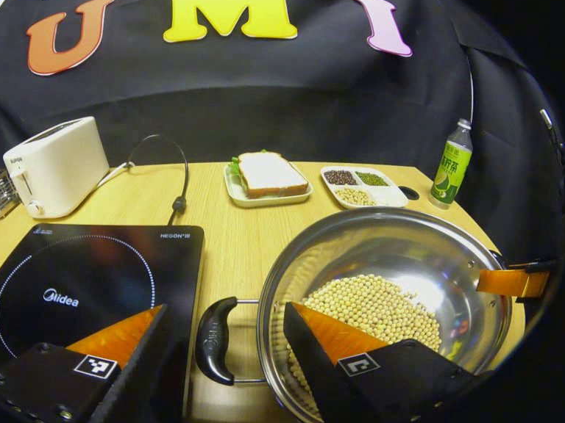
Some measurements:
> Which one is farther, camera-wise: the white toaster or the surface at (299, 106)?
The surface at (299, 106).
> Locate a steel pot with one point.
(424, 250)
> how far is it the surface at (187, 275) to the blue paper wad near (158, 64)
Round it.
No blue paper wad visible.
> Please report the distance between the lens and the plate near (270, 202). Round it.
About 37 cm.
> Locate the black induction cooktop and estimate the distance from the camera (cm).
(85, 287), 15 cm
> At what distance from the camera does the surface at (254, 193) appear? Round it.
About 36 cm.
